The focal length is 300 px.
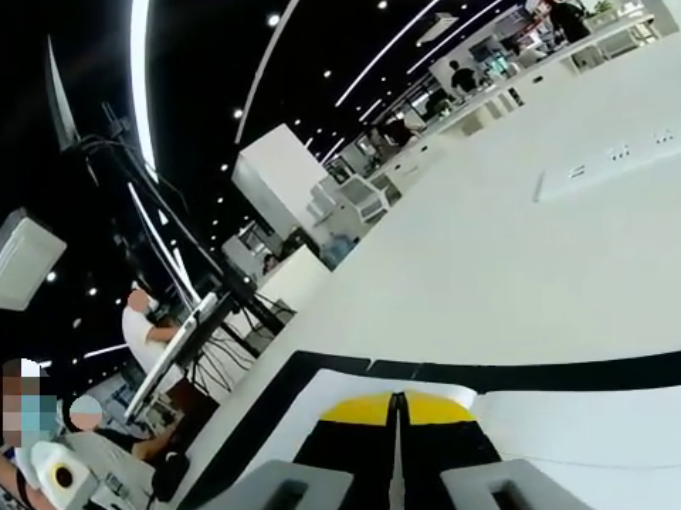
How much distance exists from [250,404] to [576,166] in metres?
0.413

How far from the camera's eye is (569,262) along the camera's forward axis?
0.117 m

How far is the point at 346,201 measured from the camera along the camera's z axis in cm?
345.1

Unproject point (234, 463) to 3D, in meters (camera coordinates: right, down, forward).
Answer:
(-0.107, 0.188, 0.215)

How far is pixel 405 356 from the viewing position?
0.560ft

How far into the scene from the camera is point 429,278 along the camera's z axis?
0.233m

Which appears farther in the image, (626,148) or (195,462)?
(195,462)

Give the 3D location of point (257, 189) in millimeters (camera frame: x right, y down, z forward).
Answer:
(-1308, -1011, 4462)

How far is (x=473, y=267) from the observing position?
19.3 centimetres

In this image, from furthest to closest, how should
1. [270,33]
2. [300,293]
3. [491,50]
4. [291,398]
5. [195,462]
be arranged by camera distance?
[491,50] → [270,33] → [300,293] → [195,462] → [291,398]

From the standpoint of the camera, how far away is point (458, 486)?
46mm

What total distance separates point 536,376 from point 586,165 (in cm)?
18.3

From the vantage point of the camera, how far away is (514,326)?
0.390 feet

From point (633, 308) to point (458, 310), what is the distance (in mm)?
104

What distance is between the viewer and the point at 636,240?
0.086m

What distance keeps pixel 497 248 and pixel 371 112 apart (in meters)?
5.678

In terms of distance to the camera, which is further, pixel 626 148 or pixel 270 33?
pixel 270 33

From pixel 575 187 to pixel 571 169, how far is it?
3.8 centimetres

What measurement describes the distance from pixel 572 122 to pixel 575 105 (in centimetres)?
8.9

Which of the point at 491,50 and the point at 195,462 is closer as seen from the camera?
the point at 195,462

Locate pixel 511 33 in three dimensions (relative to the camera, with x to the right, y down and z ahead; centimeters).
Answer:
(238.2, -346.1, 306.4)

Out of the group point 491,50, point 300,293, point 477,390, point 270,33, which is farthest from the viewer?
point 491,50

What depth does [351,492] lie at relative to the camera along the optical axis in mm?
51
